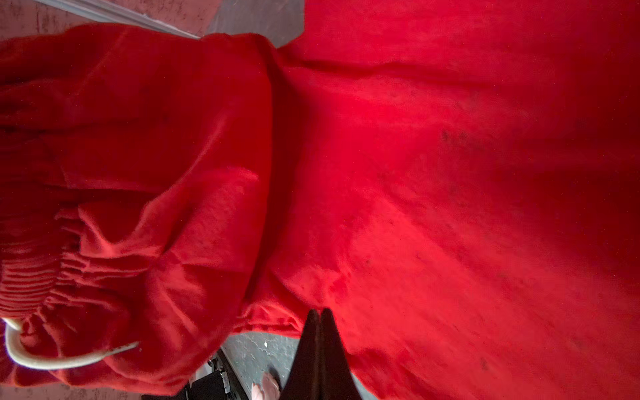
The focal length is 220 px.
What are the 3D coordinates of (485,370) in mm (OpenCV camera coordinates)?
(92, 89, 122)

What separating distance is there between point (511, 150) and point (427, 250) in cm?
6.4

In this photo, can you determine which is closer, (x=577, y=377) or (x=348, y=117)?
(x=577, y=377)

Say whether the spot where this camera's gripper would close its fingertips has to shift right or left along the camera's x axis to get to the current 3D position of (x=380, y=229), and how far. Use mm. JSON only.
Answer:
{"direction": "right", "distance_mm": 45}

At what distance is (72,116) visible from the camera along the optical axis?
0.137 m

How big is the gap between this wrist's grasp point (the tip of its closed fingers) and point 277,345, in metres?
0.277

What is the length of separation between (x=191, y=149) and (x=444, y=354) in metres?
0.205

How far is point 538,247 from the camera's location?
10.3 centimetres

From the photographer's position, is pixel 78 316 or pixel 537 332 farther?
pixel 78 316

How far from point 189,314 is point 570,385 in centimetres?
20.5

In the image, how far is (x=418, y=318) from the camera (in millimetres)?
145

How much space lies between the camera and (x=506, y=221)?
11.0 cm

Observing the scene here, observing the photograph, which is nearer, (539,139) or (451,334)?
(539,139)

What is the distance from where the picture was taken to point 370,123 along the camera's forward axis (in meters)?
0.156

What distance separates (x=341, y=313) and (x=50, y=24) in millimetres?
825

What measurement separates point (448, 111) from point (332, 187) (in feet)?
0.300

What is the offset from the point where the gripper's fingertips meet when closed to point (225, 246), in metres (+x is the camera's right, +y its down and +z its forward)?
(-0.063, -0.016, 0.065)

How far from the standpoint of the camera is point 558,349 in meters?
0.102

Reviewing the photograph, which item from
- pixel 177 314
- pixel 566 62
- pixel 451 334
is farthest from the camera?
pixel 177 314

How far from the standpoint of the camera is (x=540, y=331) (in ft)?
0.346

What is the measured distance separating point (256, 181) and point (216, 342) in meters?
0.112

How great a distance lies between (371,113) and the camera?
0.503 ft

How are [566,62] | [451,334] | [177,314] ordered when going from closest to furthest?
[566,62], [451,334], [177,314]

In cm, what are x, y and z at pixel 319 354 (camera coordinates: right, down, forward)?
(0.1, 4.6, 6.8)

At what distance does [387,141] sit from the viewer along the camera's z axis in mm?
149

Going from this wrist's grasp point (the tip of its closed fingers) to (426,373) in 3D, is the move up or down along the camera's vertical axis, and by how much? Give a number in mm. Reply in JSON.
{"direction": "down", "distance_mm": 58}

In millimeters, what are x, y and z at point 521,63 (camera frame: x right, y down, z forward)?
(95, -57, 104)
